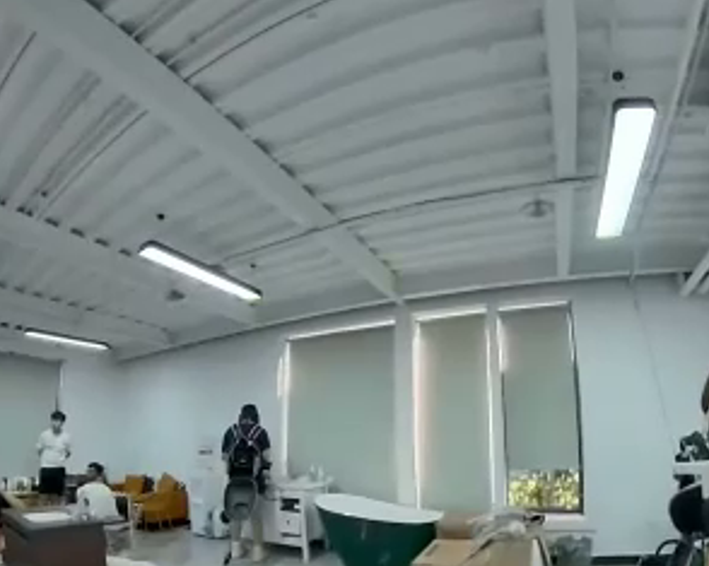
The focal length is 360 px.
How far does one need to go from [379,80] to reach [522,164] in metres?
1.01

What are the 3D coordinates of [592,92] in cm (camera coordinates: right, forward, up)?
(110.6, 161.5, 105.1)

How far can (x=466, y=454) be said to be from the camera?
317.0cm

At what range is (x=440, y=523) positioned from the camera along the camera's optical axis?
91.68 inches

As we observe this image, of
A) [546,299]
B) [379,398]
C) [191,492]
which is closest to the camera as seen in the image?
[546,299]

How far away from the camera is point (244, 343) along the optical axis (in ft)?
16.19

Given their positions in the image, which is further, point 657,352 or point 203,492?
point 203,492

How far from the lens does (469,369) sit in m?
3.50

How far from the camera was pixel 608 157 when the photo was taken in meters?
1.58

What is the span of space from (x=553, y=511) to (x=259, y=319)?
406.2 cm

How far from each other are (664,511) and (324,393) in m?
3.79

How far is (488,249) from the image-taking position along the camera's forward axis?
3.18 meters

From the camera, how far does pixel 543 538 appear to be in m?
1.50

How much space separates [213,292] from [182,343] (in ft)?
4.89

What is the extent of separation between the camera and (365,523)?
2.54m

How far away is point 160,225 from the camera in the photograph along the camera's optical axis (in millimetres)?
2988

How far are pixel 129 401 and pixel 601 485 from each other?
267.48 inches

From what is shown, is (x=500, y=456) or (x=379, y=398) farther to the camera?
(x=379, y=398)

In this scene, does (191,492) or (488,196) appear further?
(191,492)

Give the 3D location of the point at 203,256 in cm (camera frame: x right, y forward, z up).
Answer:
(-138.7, 349.0, 28.4)

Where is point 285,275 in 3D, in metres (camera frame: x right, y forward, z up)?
(-0.699, 3.886, 0.083)

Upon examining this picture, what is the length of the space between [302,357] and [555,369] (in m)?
2.94

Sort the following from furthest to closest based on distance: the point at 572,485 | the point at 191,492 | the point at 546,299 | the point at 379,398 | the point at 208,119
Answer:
1. the point at 191,492
2. the point at 379,398
3. the point at 546,299
4. the point at 572,485
5. the point at 208,119
